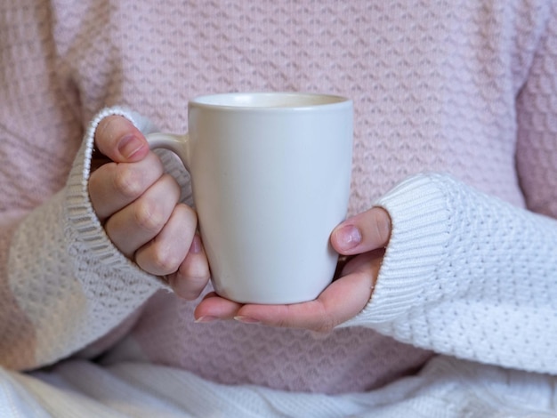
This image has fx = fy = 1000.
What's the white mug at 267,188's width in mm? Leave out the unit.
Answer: 77
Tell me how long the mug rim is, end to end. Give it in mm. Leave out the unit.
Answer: 88
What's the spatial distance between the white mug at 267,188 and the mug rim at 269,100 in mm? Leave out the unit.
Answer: 82
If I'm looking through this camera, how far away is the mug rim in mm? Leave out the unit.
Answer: 550
